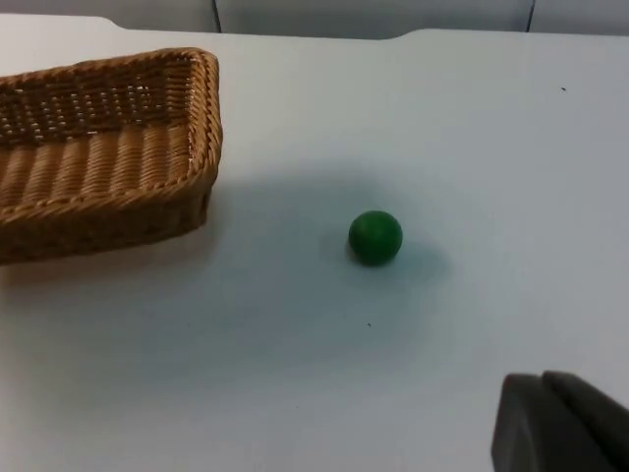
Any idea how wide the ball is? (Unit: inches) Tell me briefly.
The ball is roughly 1.7 inches across.

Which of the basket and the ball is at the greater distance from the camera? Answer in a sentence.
Seen from the camera, of the basket and the ball the further one is the basket.

